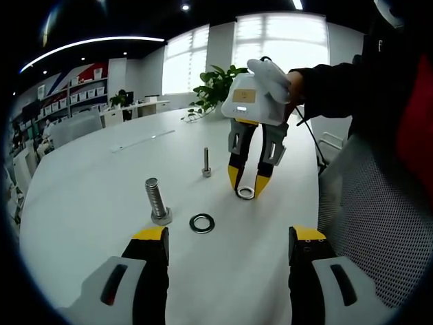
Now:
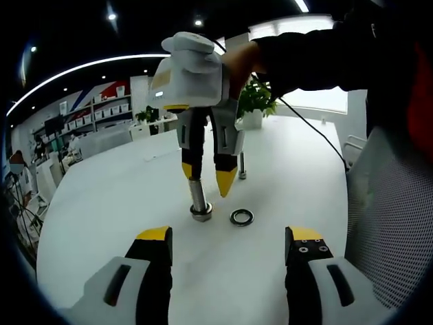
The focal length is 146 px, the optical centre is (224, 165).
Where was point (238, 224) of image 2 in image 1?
[198, 231]
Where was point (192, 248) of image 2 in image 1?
hidden
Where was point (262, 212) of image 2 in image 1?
[225, 217]
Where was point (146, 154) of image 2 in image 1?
[113, 144]
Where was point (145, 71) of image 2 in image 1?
[124, 53]
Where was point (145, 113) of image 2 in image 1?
[119, 97]
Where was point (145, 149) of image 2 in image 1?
[113, 138]
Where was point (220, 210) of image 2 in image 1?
[180, 214]
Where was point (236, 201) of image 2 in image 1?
[199, 203]
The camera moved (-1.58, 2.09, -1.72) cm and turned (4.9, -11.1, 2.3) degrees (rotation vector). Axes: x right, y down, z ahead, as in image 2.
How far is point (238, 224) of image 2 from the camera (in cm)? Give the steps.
Same point in image 1: (198, 231)
Lens distortion: too large to triangulate
Depth by eye: about 19.1 cm
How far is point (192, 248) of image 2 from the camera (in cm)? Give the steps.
Same point in image 1: hidden, so can't triangulate
Depth by eye: about 15.9 cm
